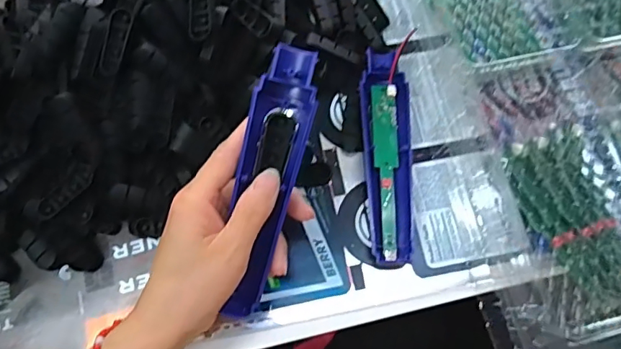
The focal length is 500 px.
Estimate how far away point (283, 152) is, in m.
0.320
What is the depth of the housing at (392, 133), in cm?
39.8
